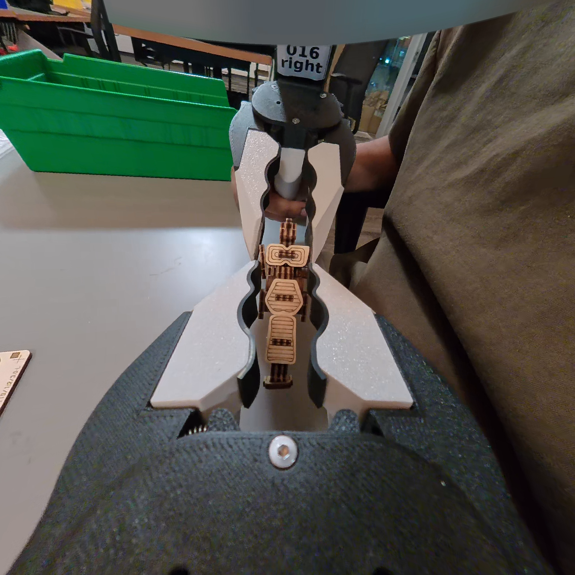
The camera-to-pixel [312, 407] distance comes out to 17.4 centimetres.
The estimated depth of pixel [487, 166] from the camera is 15.4 centimetres.
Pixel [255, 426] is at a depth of 16.0 centimetres.
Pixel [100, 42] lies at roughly 233.6 centimetres from the camera.
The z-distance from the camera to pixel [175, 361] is 7.4 centimetres.
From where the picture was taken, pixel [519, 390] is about 11.6 centimetres away.
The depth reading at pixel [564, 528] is 10.4 centimetres.
